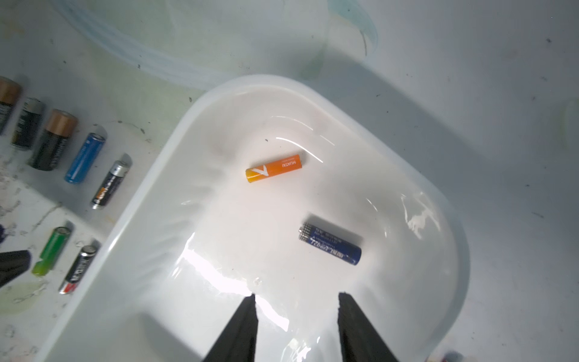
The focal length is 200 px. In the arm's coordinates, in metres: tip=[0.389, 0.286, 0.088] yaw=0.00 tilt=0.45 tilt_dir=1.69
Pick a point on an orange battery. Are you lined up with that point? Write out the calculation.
Orange battery: pixel (273, 169)
Where the gripper would land: (296, 250)
Gap right in the image ≈ -0.017 m
Gap up in the image ≈ 0.062 m
Image right, in the arm's axes = (cos(yaw), sin(yaw)) = (cos(0.00), sin(0.00)) = (1.000, 0.000)
Image up, in the arm's axes = (-sin(yaw), cos(yaw)) = (0.000, 1.000)
Move = gap right × image right + gap up × image up = -0.017 × (1.000, 0.000) + 0.062 × (0.000, 1.000) = (-0.017, 0.062) m
Goal = tip + move = (0.389, 0.286) + (-0.017, 0.062) = (0.372, 0.348) m
Length of the move = √((-0.017)² + 0.062²) = 0.064 m
Lined up (within 0.02 m)? 0.064 ≥ 0.02, so no
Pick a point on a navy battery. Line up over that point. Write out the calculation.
Navy battery: pixel (330, 244)
Where the gripper would land: (296, 250)
Gap right in the image ≈ 0.027 m
Gap up in the image ≈ 0.008 m
Image right, in the arm's axes = (cos(yaw), sin(yaw)) = (cos(0.00), sin(0.00)) = (1.000, 0.000)
Image up, in the arm's axes = (-sin(yaw), cos(yaw)) = (0.000, 1.000)
Move = gap right × image right + gap up × image up = 0.027 × (1.000, 0.000) + 0.008 × (0.000, 1.000) = (0.027, 0.008) m
Goal = tip + move = (0.389, 0.286) + (0.027, 0.008) = (0.416, 0.294) m
Length of the move = √(0.027² + 0.008²) = 0.028 m
Already lined up (within 0.02 m)? 0.028 ≥ 0.02, so no
